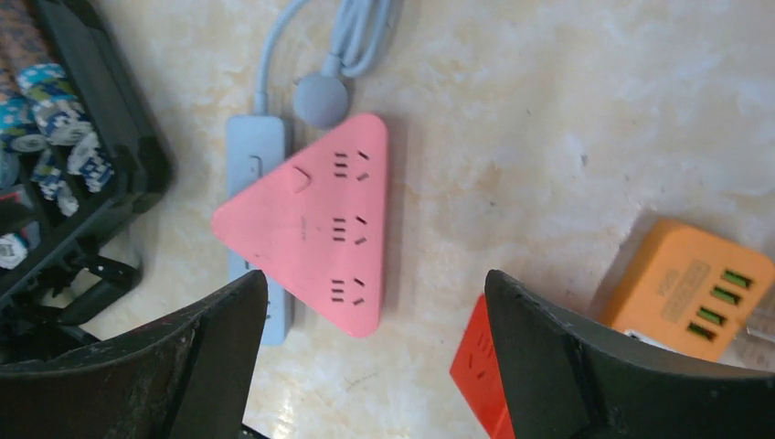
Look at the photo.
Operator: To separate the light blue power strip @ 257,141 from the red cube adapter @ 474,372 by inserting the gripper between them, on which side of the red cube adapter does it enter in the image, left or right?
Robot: Left
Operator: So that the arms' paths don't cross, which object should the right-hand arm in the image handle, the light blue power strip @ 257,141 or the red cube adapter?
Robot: The red cube adapter
